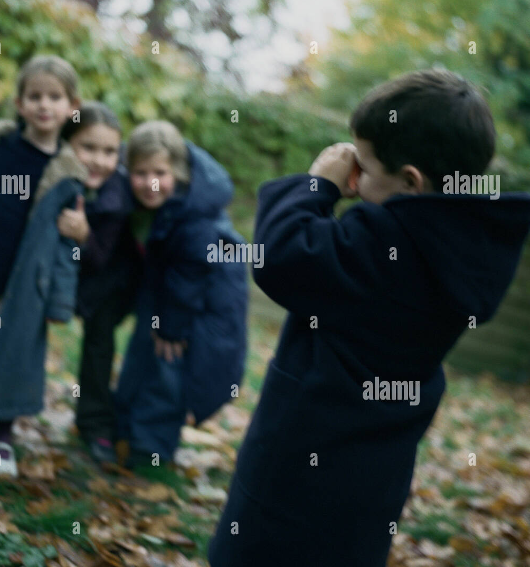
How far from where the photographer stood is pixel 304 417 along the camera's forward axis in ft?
5.96

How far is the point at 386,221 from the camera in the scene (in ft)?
5.70

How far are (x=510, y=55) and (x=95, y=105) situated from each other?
8949 mm

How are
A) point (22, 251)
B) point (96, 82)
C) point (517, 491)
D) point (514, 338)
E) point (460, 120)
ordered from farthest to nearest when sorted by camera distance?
point (514, 338)
point (96, 82)
point (517, 491)
point (22, 251)
point (460, 120)

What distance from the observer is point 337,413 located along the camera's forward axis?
1807mm

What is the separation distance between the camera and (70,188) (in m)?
3.42

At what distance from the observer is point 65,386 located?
4.90 meters

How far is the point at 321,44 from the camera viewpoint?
797 inches

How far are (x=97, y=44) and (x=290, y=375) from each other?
5404 millimetres

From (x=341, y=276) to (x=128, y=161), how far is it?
2.30 m

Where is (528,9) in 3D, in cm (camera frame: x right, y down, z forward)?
(329, -342, 963)

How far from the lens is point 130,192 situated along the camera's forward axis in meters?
3.79

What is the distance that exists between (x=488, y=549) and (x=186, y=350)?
1.81 m

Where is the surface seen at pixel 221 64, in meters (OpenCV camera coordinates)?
(-0.71, -3.58, 12.44)

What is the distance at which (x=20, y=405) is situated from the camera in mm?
3435

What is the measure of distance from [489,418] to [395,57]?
33.3ft

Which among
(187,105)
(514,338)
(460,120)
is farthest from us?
(514,338)

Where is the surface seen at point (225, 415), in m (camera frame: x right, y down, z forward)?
(-0.28, 0.94, 5.45)

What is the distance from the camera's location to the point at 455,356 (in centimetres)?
997

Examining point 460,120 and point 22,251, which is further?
point 22,251

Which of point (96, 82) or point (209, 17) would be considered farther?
point (209, 17)

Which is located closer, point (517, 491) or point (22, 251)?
point (22, 251)

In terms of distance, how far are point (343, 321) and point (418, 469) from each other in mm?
3642
